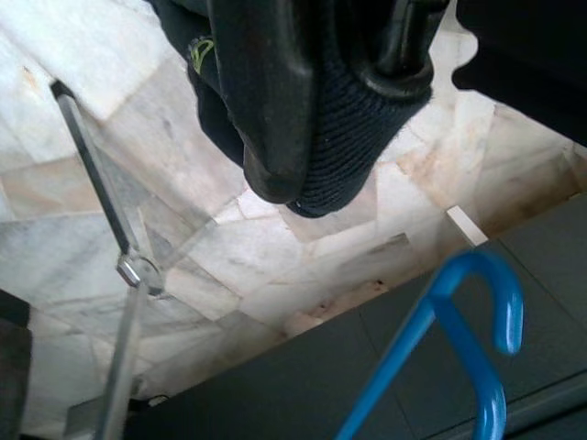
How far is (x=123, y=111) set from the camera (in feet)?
2.316

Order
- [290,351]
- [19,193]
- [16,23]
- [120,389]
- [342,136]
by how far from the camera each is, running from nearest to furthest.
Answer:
1. [342,136]
2. [120,389]
3. [16,23]
4. [19,193]
5. [290,351]

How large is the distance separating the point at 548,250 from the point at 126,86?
94.2cm

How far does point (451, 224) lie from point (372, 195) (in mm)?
281

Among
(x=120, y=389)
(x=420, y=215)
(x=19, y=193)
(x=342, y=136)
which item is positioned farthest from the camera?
(x=420, y=215)

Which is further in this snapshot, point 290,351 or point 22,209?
point 290,351

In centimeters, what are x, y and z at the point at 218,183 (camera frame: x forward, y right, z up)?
(86.6, -17.8, 10.3)

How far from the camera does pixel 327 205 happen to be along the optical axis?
0.080 m

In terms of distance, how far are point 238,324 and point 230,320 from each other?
0.042 metres

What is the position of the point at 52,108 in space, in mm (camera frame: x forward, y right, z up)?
(672, -444, 219)

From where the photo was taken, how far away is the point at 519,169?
1.074m

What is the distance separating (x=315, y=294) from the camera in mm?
1241

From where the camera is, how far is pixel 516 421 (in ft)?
2.300

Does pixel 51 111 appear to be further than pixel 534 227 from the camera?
No

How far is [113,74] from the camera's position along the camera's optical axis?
2.164 ft

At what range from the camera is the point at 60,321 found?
3.371 ft

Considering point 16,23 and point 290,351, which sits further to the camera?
point 290,351

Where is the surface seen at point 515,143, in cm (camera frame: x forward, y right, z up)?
(100.2, 60.1, 23.0)

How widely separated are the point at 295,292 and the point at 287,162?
1.164m

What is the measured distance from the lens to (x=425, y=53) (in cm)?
6.4

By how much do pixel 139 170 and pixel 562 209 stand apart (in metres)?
0.966

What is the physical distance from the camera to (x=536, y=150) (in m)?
1.037

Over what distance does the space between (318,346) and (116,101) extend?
2.282ft
